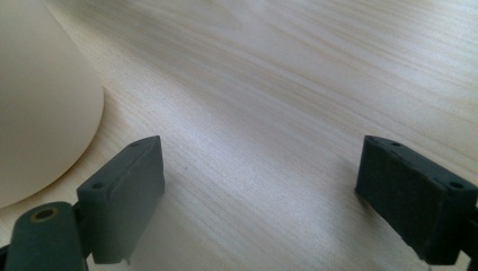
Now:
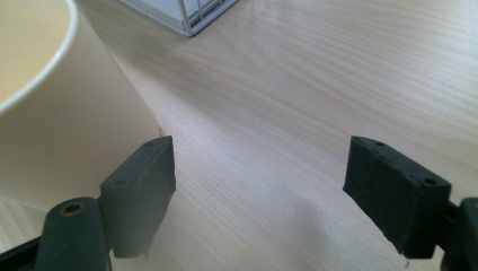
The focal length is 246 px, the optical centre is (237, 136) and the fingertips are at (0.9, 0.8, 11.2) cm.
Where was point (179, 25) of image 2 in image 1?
out of view
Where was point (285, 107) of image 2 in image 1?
[277, 69]
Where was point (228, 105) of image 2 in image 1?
[202, 67]
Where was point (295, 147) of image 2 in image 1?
[291, 117]
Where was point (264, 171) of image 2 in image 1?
[250, 148]
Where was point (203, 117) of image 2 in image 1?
[168, 82]
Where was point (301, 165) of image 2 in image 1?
[299, 140]
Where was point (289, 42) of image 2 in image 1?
out of view
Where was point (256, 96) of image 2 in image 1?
[239, 56]
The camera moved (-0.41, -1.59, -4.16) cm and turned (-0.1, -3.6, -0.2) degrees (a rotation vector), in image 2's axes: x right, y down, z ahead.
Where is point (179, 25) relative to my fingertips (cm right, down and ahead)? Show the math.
Same point in image 1: out of view, so can't triangulate
Estimated depth ~ 20.7 cm
Right of the camera = (x - centre x) * depth / focal length = (179 - 237) * 20.7 / 246 = -4.9 cm
Down from the camera = (y - centre y) * depth / focal length = (25 - 136) * 20.7 / 246 = -9.3 cm
From the fingertips = (right, down, depth) - fingertips = (-4.9, -9.3, 20.7) - (0.9, 0.8, 11.2) = (-5.8, -10.1, 9.5) cm
Between the fingers? no
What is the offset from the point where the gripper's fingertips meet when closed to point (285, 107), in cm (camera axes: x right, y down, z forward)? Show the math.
Same point in image 1: (277, 69)
Lens distortion: small
With the camera's turn undone = (277, 69) rotated by (0.1, 3.6, 0.2) degrees = (293, 68)
Shift in y = 68 - 107 = -39 px
Pixels from centre = 68 - 136 = -68 px
Depth = (focal length * move down - pixels from centre * move ahead) / shift = (246 * (-1.59) - (-68) * (-4.16)) / (-39) = (-391.14 - 282.88) / (-39) = -674.02 / (-39) = 17.3 cm
Right of the camera = (x - centre x) * depth / focal length = (285 - 237) * 17.3 / 246 = 3.4 cm
Down from the camera = (y - centre y) * depth / focal length = (107 - 136) * 17.3 / 246 = -2.0 cm
From the fingertips = (right, down, depth) - fingertips = (3.4, -2.0, 17.3) - (0.9, 0.8, 11.2) = (2.5, -2.8, 6.1) cm
Between the fingers? no
